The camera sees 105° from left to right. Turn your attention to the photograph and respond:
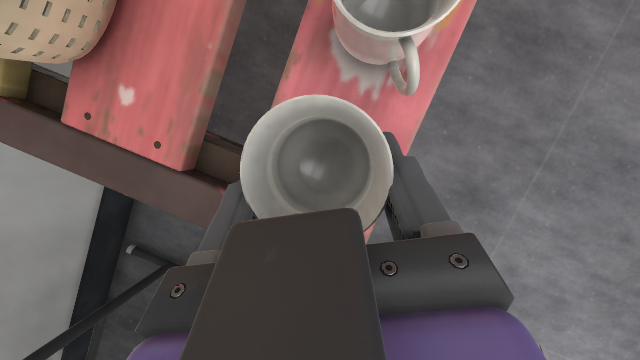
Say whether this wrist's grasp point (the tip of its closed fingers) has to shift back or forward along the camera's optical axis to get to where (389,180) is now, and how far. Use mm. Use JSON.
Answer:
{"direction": "back", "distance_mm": 50}

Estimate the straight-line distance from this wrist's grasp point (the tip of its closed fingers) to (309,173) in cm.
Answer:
1.9

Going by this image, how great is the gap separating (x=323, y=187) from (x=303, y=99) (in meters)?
0.078

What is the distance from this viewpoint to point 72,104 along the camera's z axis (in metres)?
0.209

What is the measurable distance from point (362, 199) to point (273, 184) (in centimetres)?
5.2

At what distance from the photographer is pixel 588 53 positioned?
577 millimetres

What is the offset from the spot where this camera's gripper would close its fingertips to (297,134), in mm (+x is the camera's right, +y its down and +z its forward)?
(-16, -18, 5)

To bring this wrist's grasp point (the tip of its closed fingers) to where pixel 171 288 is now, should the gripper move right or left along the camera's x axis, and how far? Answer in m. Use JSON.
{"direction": "left", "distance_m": 0.046}

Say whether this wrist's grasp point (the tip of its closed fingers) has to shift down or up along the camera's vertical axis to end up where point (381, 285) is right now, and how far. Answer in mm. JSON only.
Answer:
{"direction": "down", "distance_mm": 38}

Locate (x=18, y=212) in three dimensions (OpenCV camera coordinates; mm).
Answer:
(-572, 62, 470)

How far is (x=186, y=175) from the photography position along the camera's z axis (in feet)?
0.692

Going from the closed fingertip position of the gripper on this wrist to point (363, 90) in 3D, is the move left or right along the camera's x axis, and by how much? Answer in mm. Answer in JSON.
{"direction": "right", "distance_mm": 31}

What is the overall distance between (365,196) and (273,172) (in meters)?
0.059

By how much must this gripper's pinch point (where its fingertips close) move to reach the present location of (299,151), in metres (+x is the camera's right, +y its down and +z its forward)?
(-0.015, -0.008, 0.011)

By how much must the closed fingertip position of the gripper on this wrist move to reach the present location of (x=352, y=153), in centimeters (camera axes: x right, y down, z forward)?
(2.0, -0.6, 0.7)

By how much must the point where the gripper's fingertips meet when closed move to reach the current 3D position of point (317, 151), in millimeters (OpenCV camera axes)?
(-3, -8, 12)

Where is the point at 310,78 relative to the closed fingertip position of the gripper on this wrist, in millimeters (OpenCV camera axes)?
(-9, -65, 31)

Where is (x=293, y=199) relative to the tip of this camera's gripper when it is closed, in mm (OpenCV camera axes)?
(-19, 25, 6)

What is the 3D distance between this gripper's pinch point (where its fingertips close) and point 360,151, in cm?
2.6

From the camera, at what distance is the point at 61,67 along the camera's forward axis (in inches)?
17.54
